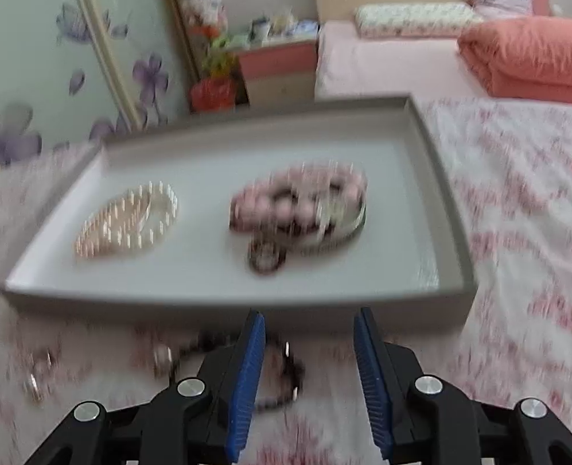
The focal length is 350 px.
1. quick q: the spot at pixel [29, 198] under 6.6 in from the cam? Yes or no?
no
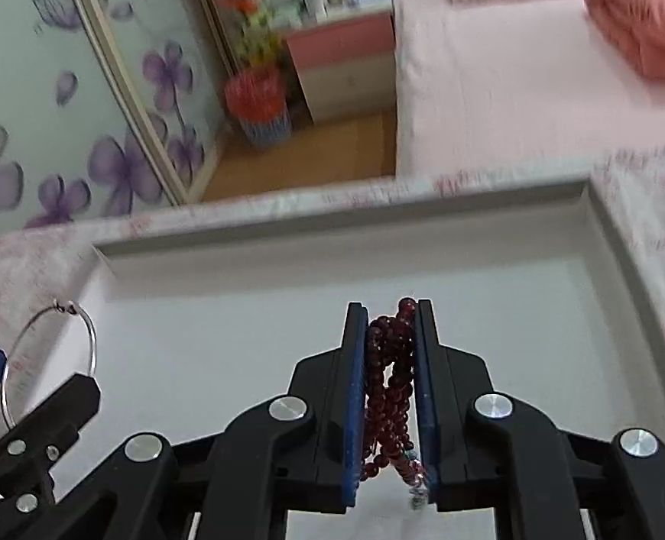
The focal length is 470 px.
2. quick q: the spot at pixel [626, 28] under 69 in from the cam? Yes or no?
yes
